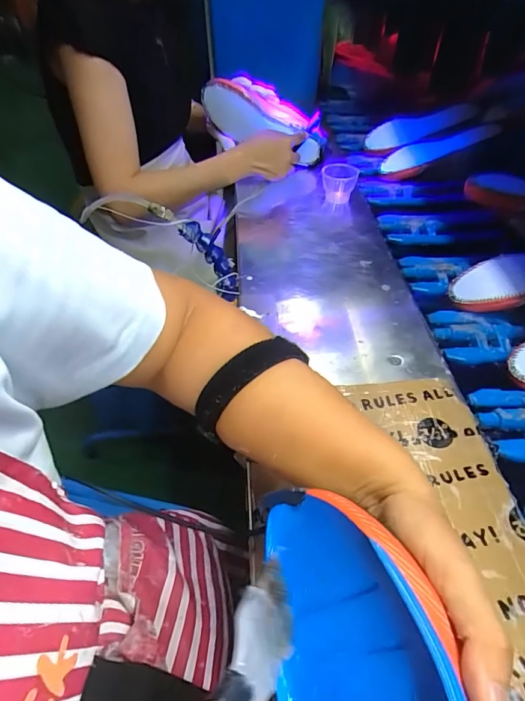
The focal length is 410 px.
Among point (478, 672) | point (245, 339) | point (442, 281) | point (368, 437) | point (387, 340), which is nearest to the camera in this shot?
point (478, 672)

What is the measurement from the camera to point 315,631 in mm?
213

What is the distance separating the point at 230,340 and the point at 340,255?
1.343 feet

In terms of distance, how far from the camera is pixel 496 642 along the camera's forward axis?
0.158 meters

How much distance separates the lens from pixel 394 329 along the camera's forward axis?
0.522m

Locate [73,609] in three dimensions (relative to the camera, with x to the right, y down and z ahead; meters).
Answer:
(-0.083, 0.114, 0.182)

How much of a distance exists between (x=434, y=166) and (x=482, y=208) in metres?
0.133

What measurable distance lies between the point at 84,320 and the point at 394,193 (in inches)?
31.17

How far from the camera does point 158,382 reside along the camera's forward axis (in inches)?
11.52

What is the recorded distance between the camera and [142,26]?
0.658 metres

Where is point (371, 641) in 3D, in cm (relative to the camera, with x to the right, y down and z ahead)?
(5.0, 13.4, 19.0)

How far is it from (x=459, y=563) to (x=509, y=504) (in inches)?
8.91

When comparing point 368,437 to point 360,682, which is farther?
point 368,437

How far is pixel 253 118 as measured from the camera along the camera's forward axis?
0.764m

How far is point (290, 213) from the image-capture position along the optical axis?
0.721 metres

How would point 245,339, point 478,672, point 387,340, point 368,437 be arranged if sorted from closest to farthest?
point 478,672 < point 368,437 < point 245,339 < point 387,340

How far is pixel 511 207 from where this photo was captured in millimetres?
638

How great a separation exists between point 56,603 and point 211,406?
13.1 cm

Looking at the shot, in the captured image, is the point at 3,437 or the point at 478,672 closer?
the point at 478,672

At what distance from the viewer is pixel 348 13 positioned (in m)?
1.049

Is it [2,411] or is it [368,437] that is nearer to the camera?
[2,411]

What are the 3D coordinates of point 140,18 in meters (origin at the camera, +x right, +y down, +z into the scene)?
(-0.189, -0.512, 0.636)

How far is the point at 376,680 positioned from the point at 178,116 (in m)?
0.948
